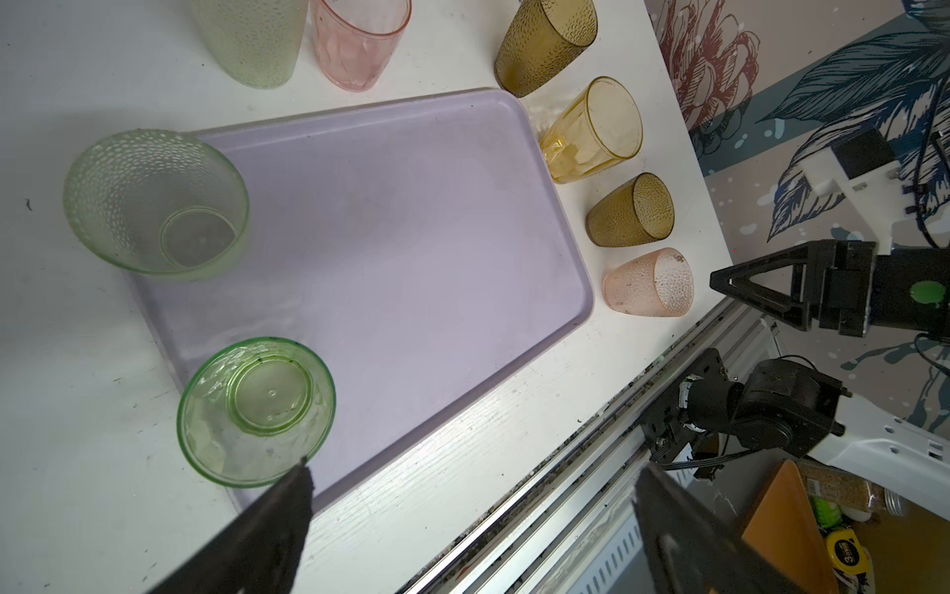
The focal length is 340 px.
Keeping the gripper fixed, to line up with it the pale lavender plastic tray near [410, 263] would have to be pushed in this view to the right.
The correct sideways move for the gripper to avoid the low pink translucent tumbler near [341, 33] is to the right.
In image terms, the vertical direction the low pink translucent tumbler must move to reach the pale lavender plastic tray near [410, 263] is down.
